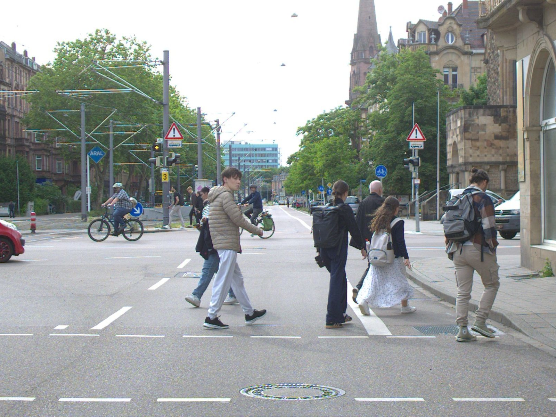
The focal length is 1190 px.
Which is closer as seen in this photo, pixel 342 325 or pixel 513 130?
pixel 342 325

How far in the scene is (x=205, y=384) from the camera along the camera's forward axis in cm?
927

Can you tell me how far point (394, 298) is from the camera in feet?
49.5

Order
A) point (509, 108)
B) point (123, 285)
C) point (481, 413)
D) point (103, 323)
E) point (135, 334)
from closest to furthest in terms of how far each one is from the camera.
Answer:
point (481, 413), point (135, 334), point (103, 323), point (123, 285), point (509, 108)

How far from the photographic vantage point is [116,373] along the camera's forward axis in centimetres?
994

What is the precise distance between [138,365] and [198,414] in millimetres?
2361

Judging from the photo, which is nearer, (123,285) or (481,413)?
(481,413)

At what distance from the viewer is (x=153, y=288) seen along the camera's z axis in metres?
19.1

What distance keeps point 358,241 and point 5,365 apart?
15.2 ft

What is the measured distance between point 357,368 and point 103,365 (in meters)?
2.19

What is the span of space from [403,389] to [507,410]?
3.75 ft

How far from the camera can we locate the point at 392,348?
11678mm

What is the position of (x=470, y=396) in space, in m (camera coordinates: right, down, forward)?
(1.43, 1.38, 8.83)

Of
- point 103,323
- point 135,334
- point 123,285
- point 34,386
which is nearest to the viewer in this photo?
point 34,386

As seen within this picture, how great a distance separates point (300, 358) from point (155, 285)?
929cm

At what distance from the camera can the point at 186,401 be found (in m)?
8.61

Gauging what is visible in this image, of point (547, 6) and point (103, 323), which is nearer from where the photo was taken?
point (103, 323)

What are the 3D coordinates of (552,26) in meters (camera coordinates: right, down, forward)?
(4.61, -3.04, 19.96)

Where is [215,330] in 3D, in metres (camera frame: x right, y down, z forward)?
(-0.70, 1.35, 13.28)

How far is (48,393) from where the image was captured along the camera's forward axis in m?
8.80

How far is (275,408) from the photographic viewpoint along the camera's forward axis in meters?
8.28

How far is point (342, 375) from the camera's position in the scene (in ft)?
32.2

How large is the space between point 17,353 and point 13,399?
2519mm
